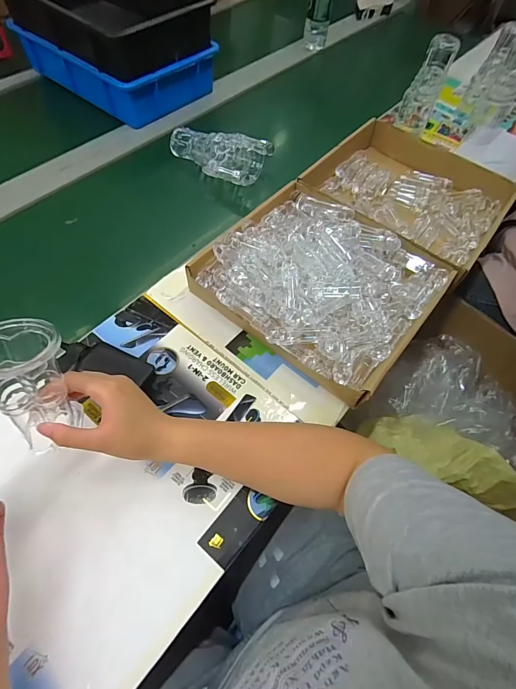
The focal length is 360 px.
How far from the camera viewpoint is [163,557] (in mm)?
376

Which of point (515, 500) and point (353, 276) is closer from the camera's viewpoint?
point (353, 276)

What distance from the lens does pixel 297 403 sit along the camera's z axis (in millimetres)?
478

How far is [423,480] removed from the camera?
1.033ft

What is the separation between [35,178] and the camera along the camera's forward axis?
0.68 meters

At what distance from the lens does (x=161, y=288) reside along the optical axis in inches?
21.85

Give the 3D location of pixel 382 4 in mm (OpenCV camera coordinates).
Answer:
(400, -1091, 1169)

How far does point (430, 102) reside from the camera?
0.76 metres

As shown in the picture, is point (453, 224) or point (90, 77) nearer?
point (453, 224)

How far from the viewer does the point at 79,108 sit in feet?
3.17

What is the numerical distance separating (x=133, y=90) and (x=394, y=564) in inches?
34.25

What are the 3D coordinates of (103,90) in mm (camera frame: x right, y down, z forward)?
(-316, -518, 743)

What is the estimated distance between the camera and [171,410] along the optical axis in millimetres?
459

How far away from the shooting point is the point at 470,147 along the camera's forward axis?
847mm

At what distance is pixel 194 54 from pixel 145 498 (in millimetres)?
866

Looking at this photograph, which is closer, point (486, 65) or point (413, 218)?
point (413, 218)

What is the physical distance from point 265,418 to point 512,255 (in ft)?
2.22

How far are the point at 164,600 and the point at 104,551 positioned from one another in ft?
0.25

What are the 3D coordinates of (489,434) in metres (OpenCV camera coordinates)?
(0.454, 0.176, 0.712)

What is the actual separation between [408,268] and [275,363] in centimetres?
26.4

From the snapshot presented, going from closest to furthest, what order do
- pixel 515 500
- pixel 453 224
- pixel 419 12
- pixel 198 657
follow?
pixel 198 657
pixel 515 500
pixel 453 224
pixel 419 12

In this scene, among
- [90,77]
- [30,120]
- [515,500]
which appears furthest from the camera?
[30,120]

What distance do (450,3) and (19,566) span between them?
2.18m
